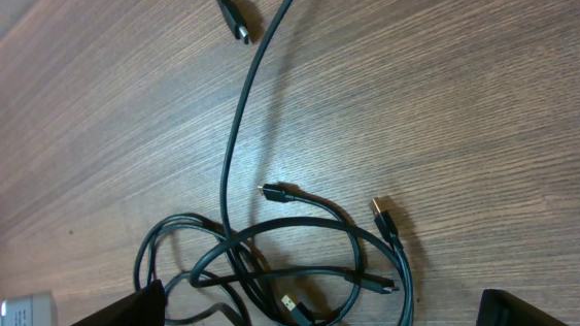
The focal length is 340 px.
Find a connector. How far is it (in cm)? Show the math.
Position in the image: (273, 192)
Edges: (259, 191), (289, 194)
Apparent size = sqrt((289 - 259)**2 + (194 - 191)**2) = 30 px
True size ~ 2.6 cm
Distance = focal length * true size / apparent size = 340 * 2.6 / 30 = 29.5 cm
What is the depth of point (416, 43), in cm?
22.4
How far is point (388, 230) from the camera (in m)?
0.235
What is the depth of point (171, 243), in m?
0.350
